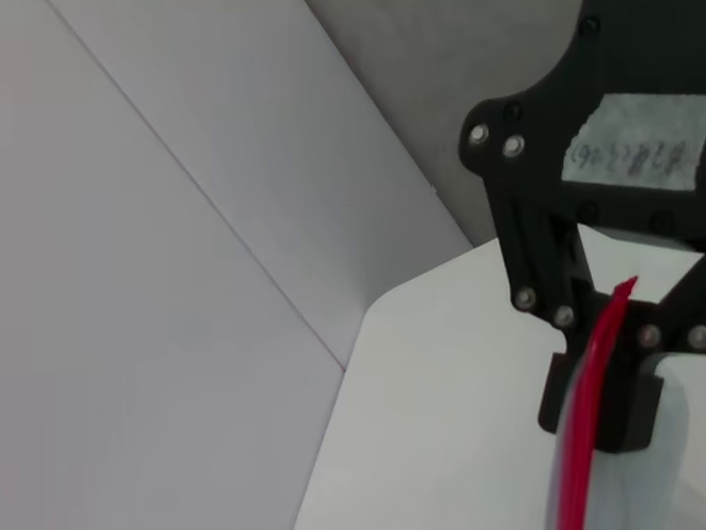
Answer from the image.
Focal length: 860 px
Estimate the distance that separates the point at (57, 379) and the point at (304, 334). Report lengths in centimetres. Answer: 22.3
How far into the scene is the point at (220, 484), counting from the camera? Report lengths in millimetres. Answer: 504
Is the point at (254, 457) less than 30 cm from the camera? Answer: No
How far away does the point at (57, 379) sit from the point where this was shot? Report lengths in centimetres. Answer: 43.5
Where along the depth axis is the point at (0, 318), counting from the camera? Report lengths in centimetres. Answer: 42.1
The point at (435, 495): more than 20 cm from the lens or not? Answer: Yes
